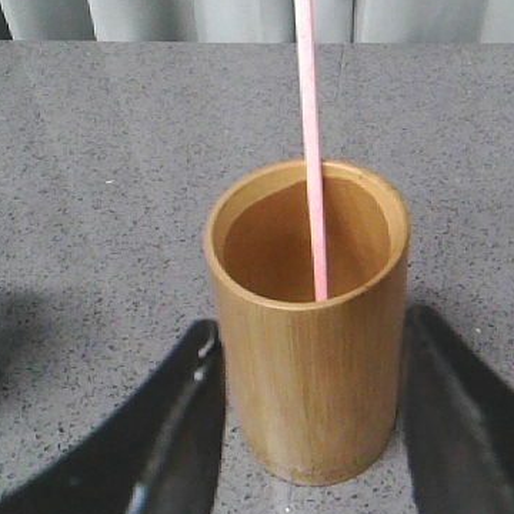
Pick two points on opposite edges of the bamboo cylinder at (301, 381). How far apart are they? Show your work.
Real size ≈ 12.4 cm
Endpoints: (298, 482), (307, 210)
Size in pixels = √((307 - 298)² + (482 - 210)²) = 272 px
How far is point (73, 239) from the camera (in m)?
0.458
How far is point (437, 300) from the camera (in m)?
0.406
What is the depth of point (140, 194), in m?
0.488
